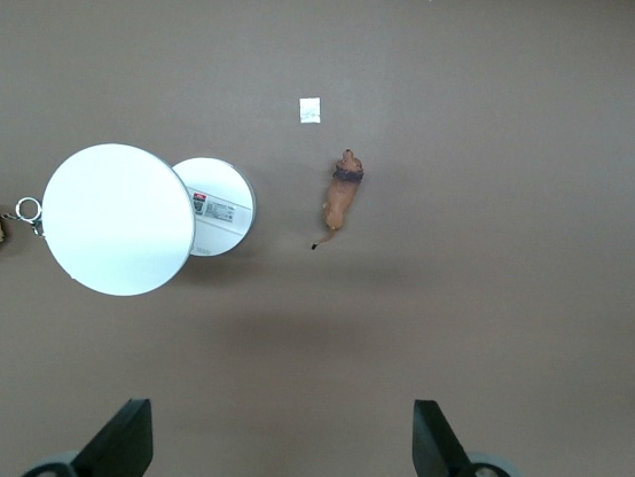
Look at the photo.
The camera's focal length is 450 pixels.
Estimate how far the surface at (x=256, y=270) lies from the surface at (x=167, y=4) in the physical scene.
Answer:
13.2 inches
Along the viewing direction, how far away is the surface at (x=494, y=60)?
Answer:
21.5 inches
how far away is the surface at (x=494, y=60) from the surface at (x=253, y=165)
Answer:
12.7 inches
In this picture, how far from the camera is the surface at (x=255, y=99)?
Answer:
21.3 inches
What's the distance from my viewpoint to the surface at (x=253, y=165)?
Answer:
21.7 inches
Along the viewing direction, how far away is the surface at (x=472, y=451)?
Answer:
24.5 inches
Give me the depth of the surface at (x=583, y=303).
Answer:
23.6 inches
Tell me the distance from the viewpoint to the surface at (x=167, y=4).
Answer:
20.4 inches
